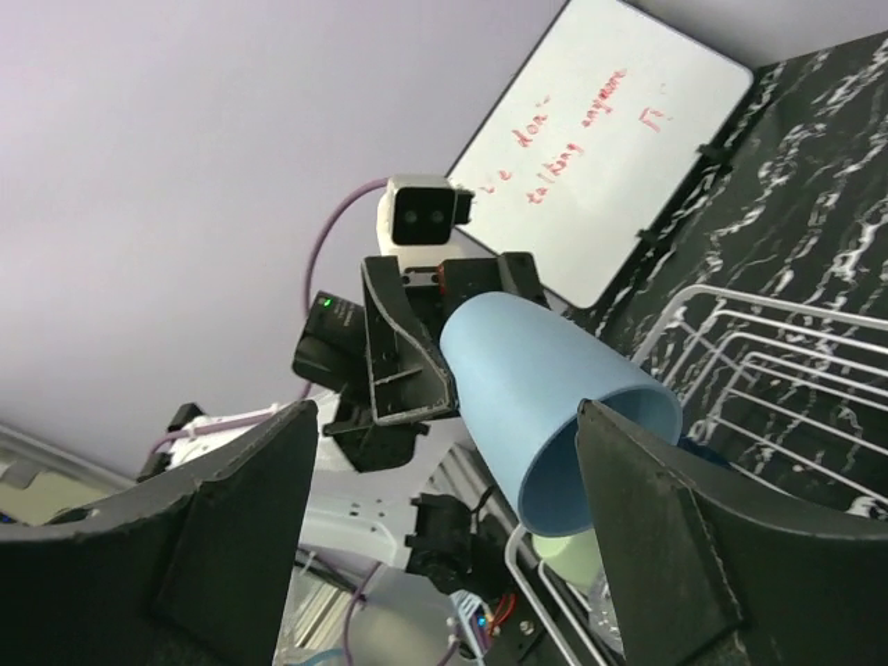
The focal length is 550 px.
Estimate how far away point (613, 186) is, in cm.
77.8
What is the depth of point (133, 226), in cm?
74.4
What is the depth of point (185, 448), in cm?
50.3
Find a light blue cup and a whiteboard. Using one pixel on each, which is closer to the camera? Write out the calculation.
Light blue cup: pixel (525, 366), depth ~ 20.9 cm
Whiteboard: pixel (584, 149), depth ~ 78.8 cm
Comparison: 20.9 < 78.8
Closer: light blue cup
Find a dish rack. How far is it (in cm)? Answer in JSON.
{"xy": [774, 380], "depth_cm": 50.2}
